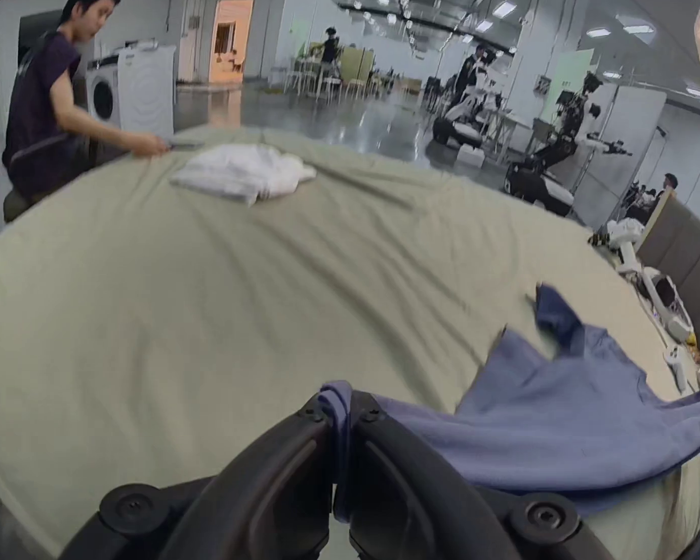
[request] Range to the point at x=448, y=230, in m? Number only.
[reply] 0.6
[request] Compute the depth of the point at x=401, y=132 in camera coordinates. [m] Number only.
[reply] 3.6
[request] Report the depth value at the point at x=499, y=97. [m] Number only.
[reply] 3.0
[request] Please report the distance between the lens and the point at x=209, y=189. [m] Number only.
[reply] 0.5
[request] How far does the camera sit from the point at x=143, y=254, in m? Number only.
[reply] 0.4
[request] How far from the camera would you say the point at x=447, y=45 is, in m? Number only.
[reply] 4.6
